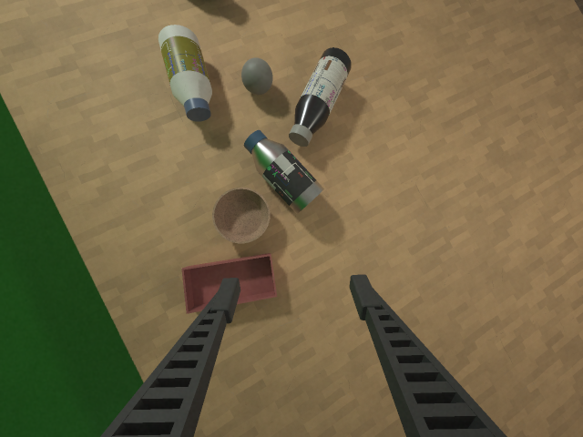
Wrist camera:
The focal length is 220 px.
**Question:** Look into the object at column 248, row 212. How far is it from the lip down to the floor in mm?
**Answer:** 23

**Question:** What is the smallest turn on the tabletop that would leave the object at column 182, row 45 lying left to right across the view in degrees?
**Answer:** 74

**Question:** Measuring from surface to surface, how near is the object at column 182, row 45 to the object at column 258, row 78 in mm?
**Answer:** 42

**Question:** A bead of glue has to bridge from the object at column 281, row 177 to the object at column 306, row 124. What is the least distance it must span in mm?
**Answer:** 19

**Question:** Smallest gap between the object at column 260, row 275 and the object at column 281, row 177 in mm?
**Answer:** 62

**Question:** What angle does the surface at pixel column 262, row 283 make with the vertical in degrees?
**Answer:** 90

